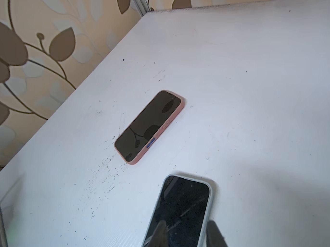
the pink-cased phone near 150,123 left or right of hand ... Left.
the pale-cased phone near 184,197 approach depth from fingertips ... 9.8 cm.
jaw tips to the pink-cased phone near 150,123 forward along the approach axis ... 22.7 cm.
